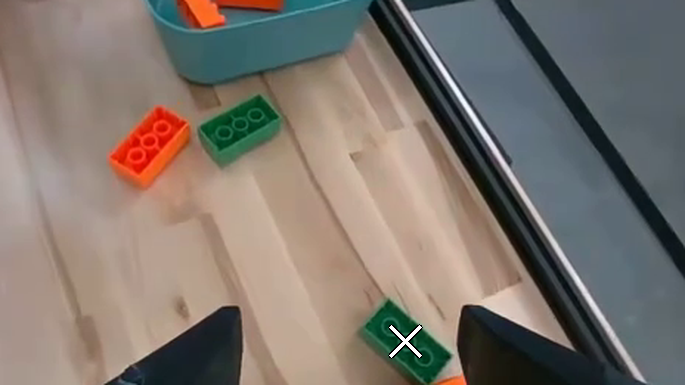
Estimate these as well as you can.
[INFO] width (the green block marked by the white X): 3.5 centimetres
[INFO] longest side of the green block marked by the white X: 6.4 centimetres
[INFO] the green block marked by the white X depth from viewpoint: 35.6 centimetres
